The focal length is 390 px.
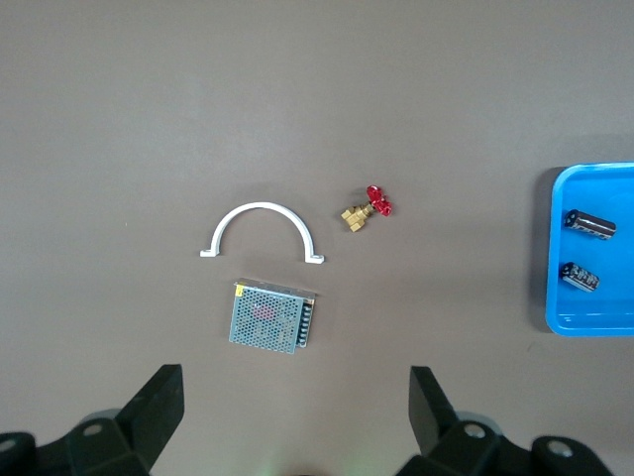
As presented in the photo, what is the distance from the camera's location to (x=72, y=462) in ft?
0.304

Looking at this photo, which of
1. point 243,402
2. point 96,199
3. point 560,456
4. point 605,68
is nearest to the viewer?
point 560,456

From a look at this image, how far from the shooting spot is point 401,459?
0.680m

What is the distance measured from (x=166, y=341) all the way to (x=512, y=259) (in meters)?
0.600

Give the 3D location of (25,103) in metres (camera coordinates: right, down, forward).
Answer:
(-0.481, -0.226, 0.621)

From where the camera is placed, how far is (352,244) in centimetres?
62.3

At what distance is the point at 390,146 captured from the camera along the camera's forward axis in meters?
0.594

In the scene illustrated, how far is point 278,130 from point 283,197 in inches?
4.15

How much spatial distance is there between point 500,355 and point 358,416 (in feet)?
0.867

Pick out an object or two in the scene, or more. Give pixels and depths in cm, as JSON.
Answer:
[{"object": "tray", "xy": [595, 316], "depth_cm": 60.9}]

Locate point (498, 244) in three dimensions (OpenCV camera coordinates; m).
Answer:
(0.283, 0.003, 0.607)

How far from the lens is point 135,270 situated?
0.657m

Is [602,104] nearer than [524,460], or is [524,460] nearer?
[524,460]

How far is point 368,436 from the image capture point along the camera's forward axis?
67.7 centimetres

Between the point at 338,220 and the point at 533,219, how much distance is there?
1.002 ft

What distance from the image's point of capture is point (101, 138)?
0.623 metres

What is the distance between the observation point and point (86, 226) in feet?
2.131

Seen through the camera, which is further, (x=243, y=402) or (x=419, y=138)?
(x=243, y=402)
